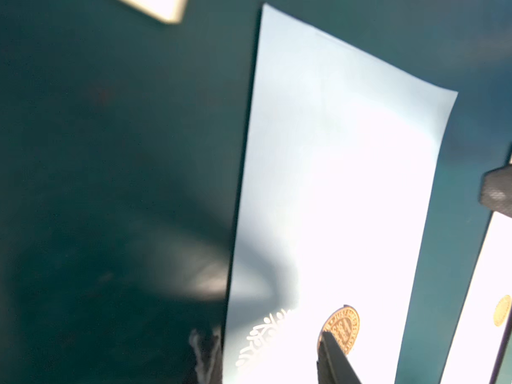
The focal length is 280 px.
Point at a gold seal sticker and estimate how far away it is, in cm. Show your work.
Position in the image: (504, 306)
Endpoints: (497, 326), (507, 295)
Span in pixels = √((507 − 497)² + (326 − 295)²) = 33 px
True span ≈ 2.4 cm
Depth = focal length × true span / span in pixels = 280 × 2.4 / 33 = 20.4 cm
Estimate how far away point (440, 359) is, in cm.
18.6
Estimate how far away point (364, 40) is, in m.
0.10
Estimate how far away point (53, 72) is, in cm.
6.1
